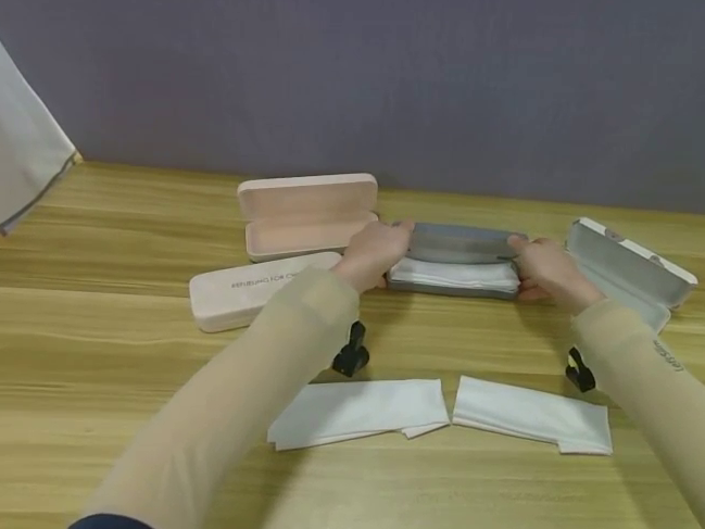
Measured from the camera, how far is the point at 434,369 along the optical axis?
488mm

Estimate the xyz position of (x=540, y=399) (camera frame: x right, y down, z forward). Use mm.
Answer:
(185, 150, 461)

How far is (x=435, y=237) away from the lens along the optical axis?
58.1 cm

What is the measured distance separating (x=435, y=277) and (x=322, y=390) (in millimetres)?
187

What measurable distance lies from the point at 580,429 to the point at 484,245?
9.98 inches

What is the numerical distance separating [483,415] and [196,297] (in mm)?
311

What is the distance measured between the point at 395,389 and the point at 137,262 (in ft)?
1.147

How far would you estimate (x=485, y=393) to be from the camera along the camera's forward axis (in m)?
0.471

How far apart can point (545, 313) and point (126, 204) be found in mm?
533

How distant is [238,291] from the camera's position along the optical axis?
1.753 ft

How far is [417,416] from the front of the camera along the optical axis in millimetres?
451

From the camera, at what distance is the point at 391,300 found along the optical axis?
559 mm

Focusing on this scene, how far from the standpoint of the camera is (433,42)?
49.2 cm

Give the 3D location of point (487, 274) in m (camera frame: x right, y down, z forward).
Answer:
(0.161, 0.014, 0.570)

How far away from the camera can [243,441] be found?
331 mm

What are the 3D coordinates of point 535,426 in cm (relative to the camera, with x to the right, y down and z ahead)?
(17.2, 17.2, 44.1)

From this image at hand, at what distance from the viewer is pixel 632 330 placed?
364 millimetres

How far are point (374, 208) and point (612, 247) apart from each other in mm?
304
